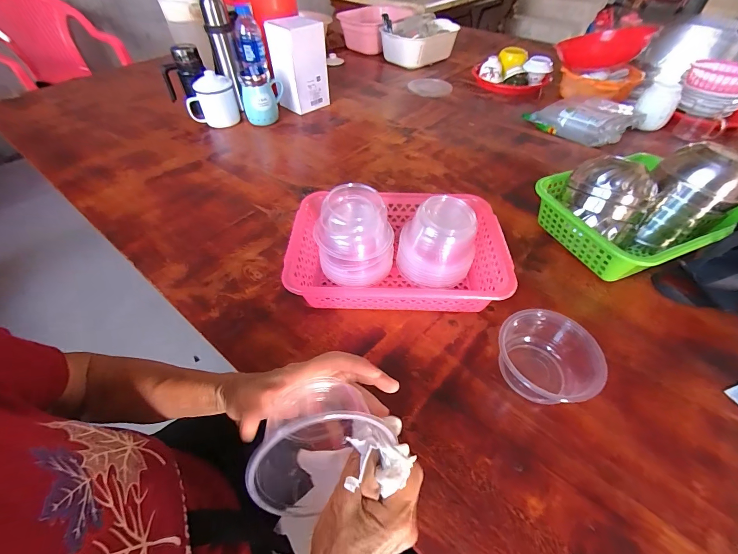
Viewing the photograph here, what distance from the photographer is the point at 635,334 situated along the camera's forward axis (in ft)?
1.538

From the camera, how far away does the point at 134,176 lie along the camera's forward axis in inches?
28.28

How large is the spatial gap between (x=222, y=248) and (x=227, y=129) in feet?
1.522

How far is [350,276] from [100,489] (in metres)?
0.343

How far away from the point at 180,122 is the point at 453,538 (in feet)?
3.556

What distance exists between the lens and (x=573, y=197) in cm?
56.5

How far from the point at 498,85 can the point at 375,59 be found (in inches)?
20.54

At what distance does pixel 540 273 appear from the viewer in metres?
0.535

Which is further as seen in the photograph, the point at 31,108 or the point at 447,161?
the point at 31,108

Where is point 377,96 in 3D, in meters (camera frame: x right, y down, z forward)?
(0.026, -0.574, 1.046)

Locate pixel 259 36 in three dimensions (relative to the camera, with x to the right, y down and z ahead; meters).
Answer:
(-0.286, -0.632, 0.865)

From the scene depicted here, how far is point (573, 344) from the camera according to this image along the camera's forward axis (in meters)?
0.380

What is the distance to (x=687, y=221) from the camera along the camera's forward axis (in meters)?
0.523

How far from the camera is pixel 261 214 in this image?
0.638m

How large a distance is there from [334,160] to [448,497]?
2.250ft

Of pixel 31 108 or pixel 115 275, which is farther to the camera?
pixel 115 275

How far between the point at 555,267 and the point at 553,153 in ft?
1.376

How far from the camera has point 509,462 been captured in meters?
0.358

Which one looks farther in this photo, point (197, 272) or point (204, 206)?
point (204, 206)

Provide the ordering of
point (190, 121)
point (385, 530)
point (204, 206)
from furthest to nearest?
point (190, 121), point (204, 206), point (385, 530)

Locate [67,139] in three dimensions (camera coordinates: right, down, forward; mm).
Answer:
(-769, -350, 839)

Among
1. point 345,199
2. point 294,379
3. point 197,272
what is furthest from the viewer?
point 197,272

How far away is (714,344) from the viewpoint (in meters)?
0.454
